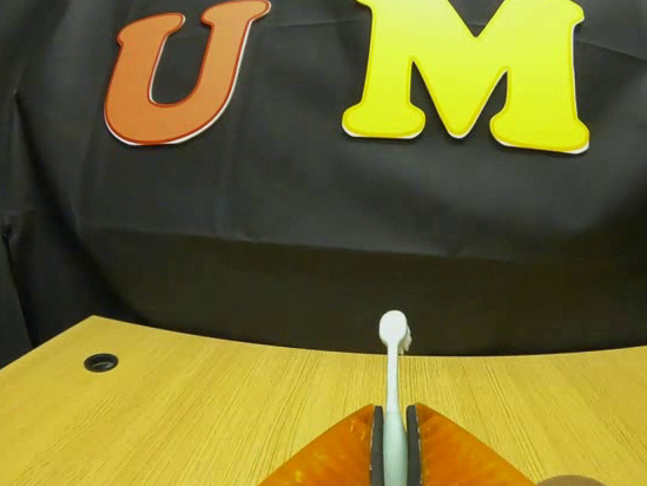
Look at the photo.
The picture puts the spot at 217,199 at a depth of 49.4 centimeters.
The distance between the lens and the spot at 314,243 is 48.0 centimeters.
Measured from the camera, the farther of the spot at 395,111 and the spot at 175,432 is the spot at 395,111.
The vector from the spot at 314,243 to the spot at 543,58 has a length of 42.1 centimeters.
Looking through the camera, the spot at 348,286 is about 48.5 centimeters away.
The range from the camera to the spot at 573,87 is 38.0 centimeters.
